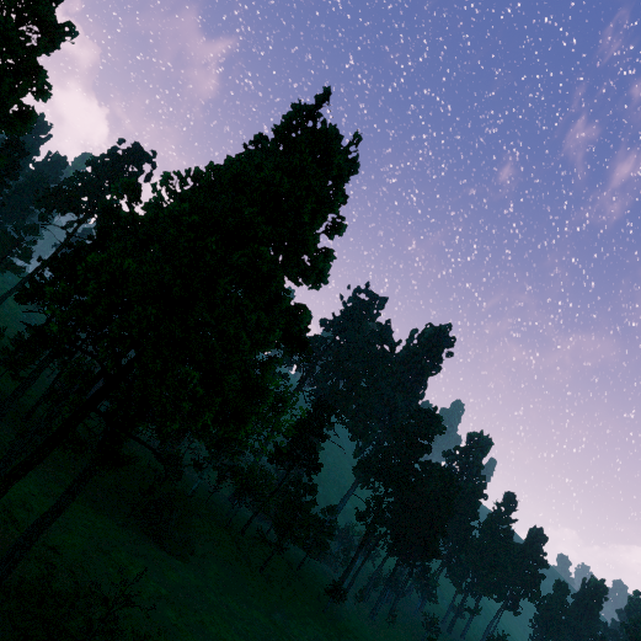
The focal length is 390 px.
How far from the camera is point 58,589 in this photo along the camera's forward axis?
2541cm

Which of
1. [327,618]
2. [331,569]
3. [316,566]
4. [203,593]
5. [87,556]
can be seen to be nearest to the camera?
[87,556]

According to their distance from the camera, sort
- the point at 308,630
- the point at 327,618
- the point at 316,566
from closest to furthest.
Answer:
the point at 308,630, the point at 327,618, the point at 316,566

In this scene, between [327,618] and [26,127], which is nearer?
[26,127]

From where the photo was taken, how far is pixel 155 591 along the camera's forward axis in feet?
111

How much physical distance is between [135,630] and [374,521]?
48.4 m

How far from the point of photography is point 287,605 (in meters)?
53.3

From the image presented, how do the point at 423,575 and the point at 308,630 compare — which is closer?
the point at 308,630

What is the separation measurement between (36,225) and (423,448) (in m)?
83.4

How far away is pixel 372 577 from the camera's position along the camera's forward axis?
78.8 metres

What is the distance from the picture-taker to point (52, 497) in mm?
36855

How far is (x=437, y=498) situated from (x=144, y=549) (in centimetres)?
5697

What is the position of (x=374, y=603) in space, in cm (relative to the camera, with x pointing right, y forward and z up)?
(1056, 8042, -5678)

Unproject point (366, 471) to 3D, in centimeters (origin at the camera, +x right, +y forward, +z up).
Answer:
(797, 7235, -2732)

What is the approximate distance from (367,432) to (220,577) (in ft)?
133

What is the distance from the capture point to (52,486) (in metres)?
38.7

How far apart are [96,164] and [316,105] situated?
217 feet

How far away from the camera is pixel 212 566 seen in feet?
157

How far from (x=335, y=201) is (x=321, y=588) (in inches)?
2704

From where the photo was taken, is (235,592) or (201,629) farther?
(235,592)

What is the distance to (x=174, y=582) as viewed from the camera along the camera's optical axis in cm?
3755

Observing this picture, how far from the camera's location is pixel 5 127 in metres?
16.7

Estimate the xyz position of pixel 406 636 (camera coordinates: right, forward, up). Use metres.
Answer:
(15.76, 75.10, -58.91)
